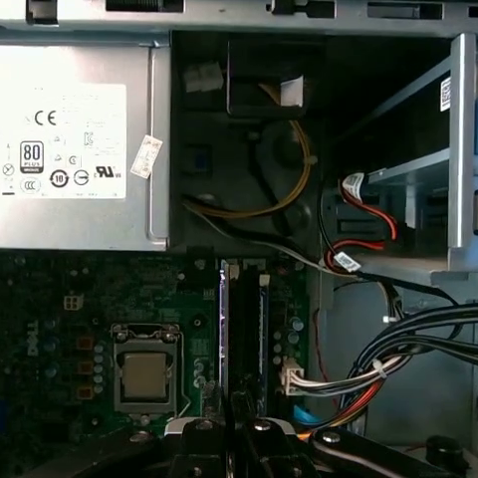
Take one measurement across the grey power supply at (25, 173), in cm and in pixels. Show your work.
True size ≈ 7.5 cm
Opposite edges: (25, 248), (27, 46)
Apparent size = √((27 - 25)² + (248 - 46)²) = 202 px
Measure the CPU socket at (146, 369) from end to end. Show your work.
True size ≈ 6.5 cm
Opposite edges: (146, 325), (146, 414)
Apparent size = 414 - 325 = 89 px
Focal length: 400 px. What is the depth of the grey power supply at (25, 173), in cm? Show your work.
Distance from the camera = focal length · true size / apparent size = 400 · 7.5 / 202 = 14.9 cm
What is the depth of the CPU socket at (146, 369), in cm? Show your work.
Distance from the camera = focal length · true size / apparent size = 400 · 6.5 / 89 = 29.2 cm
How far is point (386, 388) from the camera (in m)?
0.32
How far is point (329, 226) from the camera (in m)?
0.29
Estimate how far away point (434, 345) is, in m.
0.22
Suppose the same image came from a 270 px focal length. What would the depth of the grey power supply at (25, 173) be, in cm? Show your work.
Distance from the camera = focal length · true size / apparent size = 270 · 7.5 / 202 = 10.0 cm
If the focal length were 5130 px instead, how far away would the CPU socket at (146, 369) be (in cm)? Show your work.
Distance from the camera = focal length · true size / apparent size = 5130 · 6.5 / 89 = 374.7 cm
